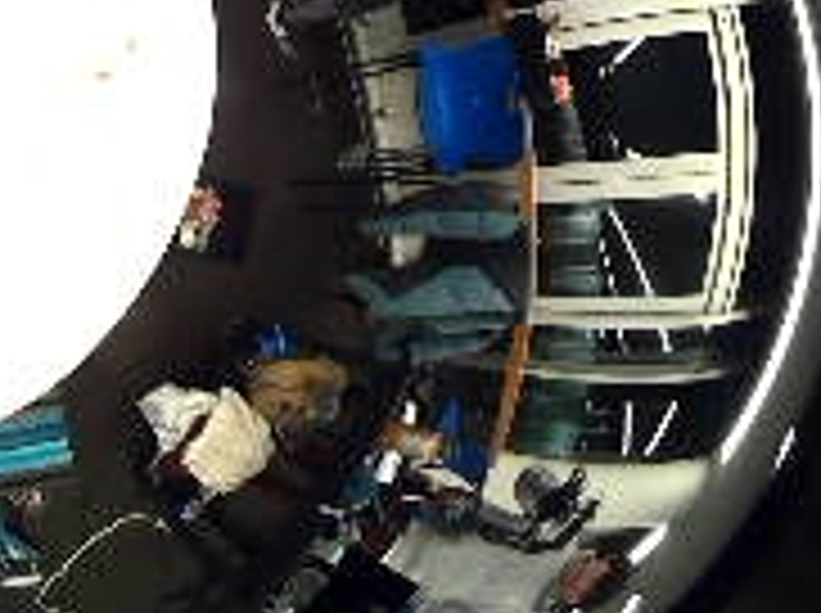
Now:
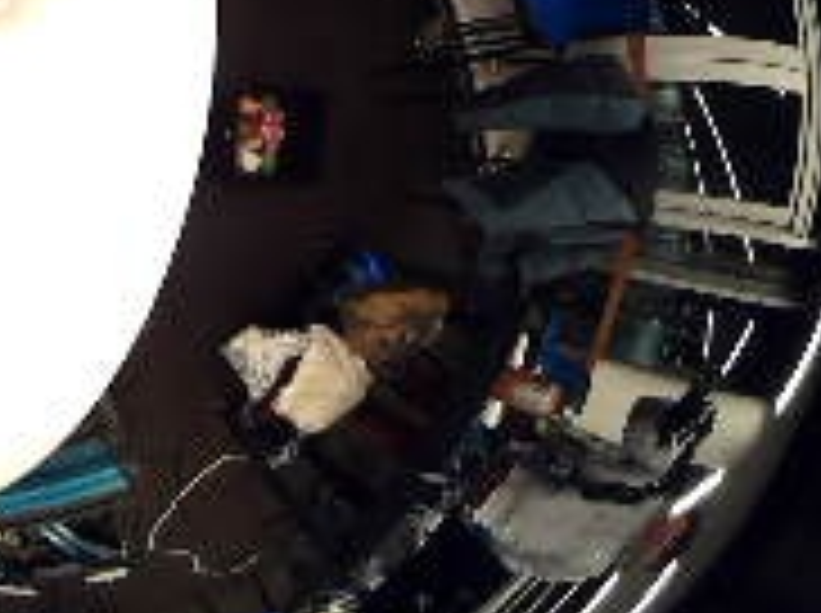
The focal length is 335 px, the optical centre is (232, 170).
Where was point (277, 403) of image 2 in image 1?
[185, 457]
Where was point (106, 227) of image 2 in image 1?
[126, 231]
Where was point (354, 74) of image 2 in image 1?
[282, 181]
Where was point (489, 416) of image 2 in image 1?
[383, 471]
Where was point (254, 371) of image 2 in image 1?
[166, 425]
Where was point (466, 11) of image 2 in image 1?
[385, 139]
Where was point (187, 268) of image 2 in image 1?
[123, 320]
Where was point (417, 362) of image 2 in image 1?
[314, 438]
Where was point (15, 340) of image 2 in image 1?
[50, 291]
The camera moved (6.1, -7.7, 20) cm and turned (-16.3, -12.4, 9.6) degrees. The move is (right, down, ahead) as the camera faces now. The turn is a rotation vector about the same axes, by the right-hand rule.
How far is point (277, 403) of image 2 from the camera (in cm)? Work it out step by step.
Match in image 1: (185, 457)
Lens distortion: too large to triangulate
Depth by eye ≈ 88.8 cm
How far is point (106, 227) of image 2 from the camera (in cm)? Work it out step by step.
Match in image 1: (126, 231)
Lens distortion: small
With the camera's turn undone = (126, 231) rotated by (16.3, 12.4, -9.6) degrees = (206, 144)
Parallax in x = 206 - 106 = 100 px
Pixels from centre = 206 - 232 = -26 px
Depth = (focal length × move right - pixels from centre × move ahead) / parallax = (335 × 6.1 - (-26) × 20) / 100 = (2043.5 - (-520)) / 100 = 2563.5 / 100 = 25.6 cm
